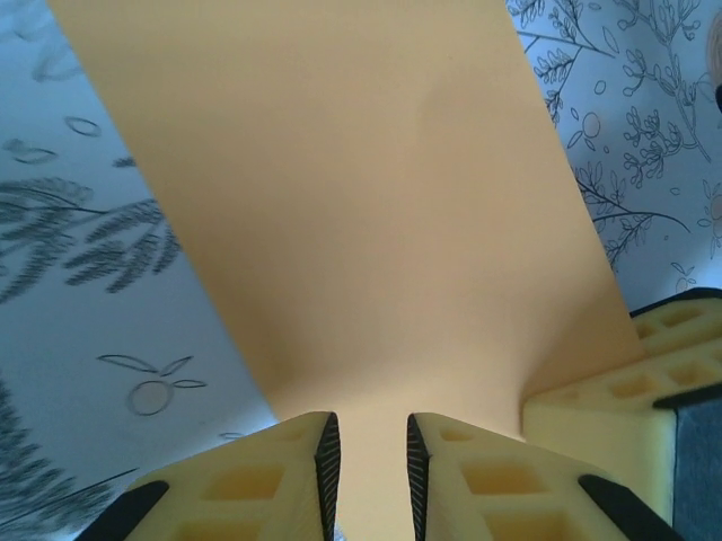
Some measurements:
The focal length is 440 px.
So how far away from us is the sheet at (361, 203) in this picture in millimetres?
Approximately 115 mm.
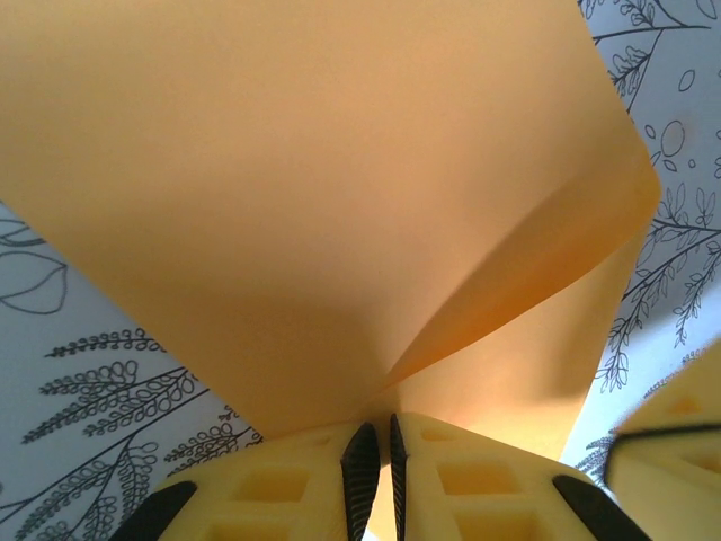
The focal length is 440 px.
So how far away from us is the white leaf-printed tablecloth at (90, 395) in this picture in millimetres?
Approximately 67 mm.
